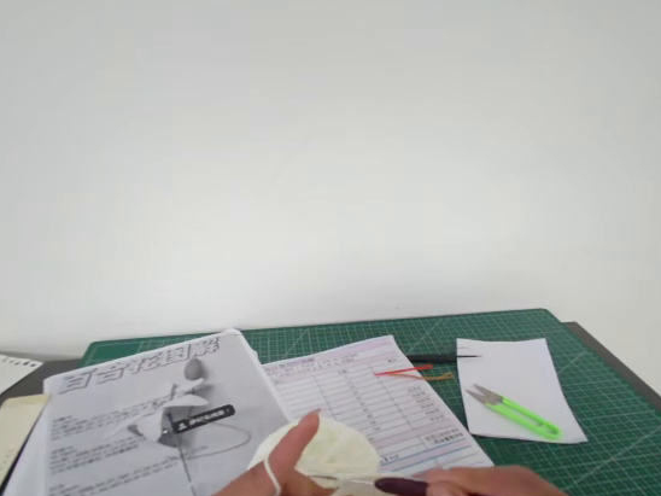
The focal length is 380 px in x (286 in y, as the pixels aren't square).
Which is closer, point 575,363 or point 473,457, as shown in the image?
point 473,457

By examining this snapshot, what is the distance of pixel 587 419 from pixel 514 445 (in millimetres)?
90

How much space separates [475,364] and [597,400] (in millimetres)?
129

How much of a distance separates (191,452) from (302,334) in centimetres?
20.7

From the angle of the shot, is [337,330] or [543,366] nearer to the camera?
[543,366]

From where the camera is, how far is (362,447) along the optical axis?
26.8 centimetres

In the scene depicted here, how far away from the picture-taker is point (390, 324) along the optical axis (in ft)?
1.611

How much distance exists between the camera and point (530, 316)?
1.648 ft

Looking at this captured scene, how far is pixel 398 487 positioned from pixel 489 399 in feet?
0.768

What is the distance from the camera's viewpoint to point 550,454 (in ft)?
0.970

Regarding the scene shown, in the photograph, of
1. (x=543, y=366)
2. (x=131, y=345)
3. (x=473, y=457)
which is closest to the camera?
(x=473, y=457)

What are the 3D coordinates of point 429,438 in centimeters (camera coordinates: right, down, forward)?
(9.1, 23.2, 31.3)

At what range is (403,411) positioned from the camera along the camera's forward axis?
343mm

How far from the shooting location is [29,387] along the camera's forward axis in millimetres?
378

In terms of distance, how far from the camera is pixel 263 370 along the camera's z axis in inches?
15.75

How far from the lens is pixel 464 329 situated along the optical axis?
47.5cm

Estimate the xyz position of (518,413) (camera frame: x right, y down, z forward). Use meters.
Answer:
(0.184, 0.213, 0.334)

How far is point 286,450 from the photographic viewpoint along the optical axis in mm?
166

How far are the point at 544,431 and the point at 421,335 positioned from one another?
18.6 centimetres

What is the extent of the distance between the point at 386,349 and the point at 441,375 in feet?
0.238

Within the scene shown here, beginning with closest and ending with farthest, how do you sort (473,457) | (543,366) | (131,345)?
1. (473,457)
2. (543,366)
3. (131,345)

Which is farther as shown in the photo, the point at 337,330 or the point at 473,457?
the point at 337,330

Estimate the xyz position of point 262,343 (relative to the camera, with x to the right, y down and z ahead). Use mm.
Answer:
(-83, 154, 445)
